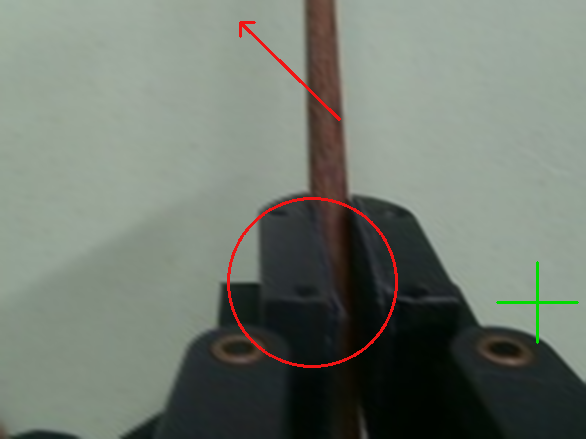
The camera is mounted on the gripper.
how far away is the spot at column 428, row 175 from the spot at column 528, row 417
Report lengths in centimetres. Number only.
10.8
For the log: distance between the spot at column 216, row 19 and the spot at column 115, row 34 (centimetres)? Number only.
2.6
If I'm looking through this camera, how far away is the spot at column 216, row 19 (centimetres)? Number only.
16.2
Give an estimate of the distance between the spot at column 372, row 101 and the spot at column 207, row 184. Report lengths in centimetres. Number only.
5.4
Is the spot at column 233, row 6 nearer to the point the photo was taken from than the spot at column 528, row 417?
no
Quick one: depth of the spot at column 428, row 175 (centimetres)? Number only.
16.4
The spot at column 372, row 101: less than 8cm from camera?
no
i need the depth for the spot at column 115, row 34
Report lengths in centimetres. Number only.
14.9
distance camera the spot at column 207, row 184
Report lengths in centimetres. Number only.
14.0
